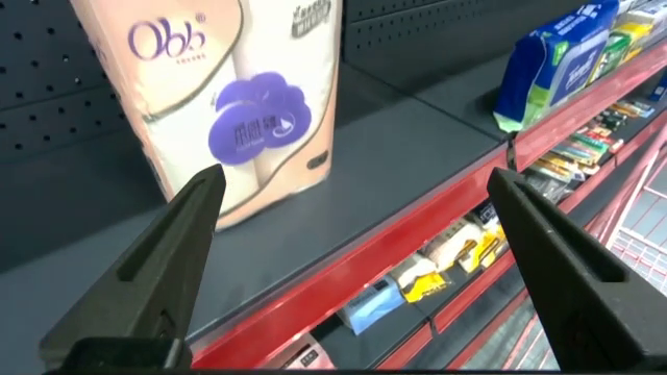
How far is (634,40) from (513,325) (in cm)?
92.1

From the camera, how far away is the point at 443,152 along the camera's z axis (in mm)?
377

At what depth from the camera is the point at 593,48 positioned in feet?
1.292

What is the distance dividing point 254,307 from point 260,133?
0.130 m

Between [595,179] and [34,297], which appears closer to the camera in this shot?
[34,297]

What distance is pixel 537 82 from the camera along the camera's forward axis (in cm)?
37.0

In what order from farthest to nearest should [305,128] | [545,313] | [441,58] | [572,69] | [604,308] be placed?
[441,58]
[572,69]
[305,128]
[545,313]
[604,308]

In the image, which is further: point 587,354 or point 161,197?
point 161,197

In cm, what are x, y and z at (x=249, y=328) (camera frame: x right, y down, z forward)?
(-6.2, 10.1, 24.9)

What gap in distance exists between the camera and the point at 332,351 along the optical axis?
62.5 cm

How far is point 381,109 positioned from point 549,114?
0.681 ft

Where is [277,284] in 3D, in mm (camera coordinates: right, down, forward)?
(-42, 71, 258)

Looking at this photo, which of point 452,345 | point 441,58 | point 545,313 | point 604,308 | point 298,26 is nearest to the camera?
point 604,308

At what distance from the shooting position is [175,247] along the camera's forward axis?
0.087m

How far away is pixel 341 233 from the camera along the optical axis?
0.292 metres

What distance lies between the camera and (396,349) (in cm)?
64.0

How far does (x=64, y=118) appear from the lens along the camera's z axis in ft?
1.254

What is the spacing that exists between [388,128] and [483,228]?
0.448 meters

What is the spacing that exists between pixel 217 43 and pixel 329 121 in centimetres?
11.5

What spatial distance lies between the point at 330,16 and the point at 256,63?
6.1 centimetres

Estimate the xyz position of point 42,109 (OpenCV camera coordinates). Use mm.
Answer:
(-316, -87, 369)

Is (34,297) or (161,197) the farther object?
(161,197)

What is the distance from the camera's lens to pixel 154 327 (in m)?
0.075
